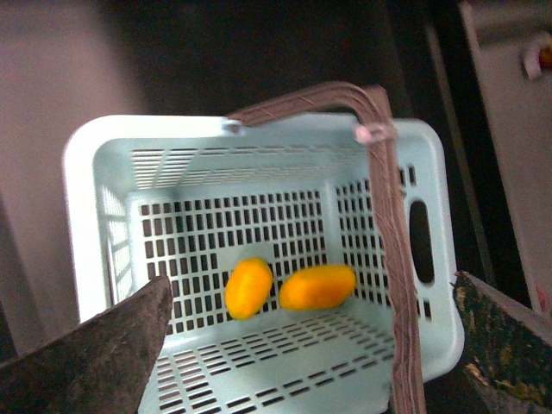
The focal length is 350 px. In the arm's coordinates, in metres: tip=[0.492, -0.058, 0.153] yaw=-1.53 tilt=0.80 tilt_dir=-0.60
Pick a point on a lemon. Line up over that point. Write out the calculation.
Lemon: pixel (250, 282)
Where the gripper would land: (126, 246)
Offset right in the picture: about 0.150 m
Offset up in the picture: about -0.044 m
Picture right, in the arm's axes = (cos(yaw), sin(yaw)) = (cos(-1.53), sin(-1.53)) = (0.041, -0.999)
Picture up, in the arm's axes = (-sin(yaw), cos(yaw)) = (0.999, 0.041)
Move = offset right * picture right + offset up * picture up = 0.150 * (0.041, -0.999) + (-0.044) * (0.999, 0.041) = (-0.038, -0.152) m
Target = tip + move = (0.492, -0.058) + (-0.038, -0.152) = (0.454, -0.210) m
Distance to move = sqrt((-0.038)^2 + (-0.152)^2) = 0.157 m
Lined up before moving (within 0.02 m)? 0.157 >= 0.02, so no
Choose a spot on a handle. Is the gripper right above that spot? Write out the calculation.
Handle: pixel (368, 103)
Where the gripper would land: (126, 246)
Offset right in the picture: about 0.107 m
Offset up in the picture: about 0.103 m
Picture right, in the arm's axes = (cos(yaw), sin(yaw)) = (cos(-1.53), sin(-1.53)) = (0.041, -0.999)
Picture up, in the arm's axes = (-sin(yaw), cos(yaw)) = (0.999, 0.041)
Move = offset right * picture right + offset up * picture up = 0.107 * (0.041, -0.999) + 0.103 * (0.999, 0.041) = (0.107, -0.103) m
Target = tip + move = (0.492, -0.058) + (0.107, -0.103) = (0.599, -0.161) m
Distance to move = sqrt(0.107^2 + (-0.103)^2) = 0.149 m
Lined up (within 0.02 m)? 0.149 >= 0.02, so no
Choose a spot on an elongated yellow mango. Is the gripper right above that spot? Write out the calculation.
Elongated yellow mango: pixel (323, 286)
Where the gripper would land: (126, 246)
Offset right in the picture: about 0.259 m
Offset up in the picture: about -0.054 m
Picture right, in the arm's axes = (cos(yaw), sin(yaw)) = (cos(-1.53), sin(-1.53)) = (0.041, -0.999)
Picture up, in the arm's axes = (-sin(yaw), cos(yaw)) = (0.999, 0.041)
Move = offset right * picture right + offset up * picture up = 0.259 * (0.041, -0.999) + (-0.054) * (0.999, 0.041) = (-0.043, -0.261) m
Target = tip + move = (0.492, -0.058) + (-0.043, -0.261) = (0.449, -0.319) m
Distance to move = sqrt((-0.043)^2 + (-0.261)^2) = 0.265 m
Lined up (within 0.02 m)? 0.265 >= 0.02, so no
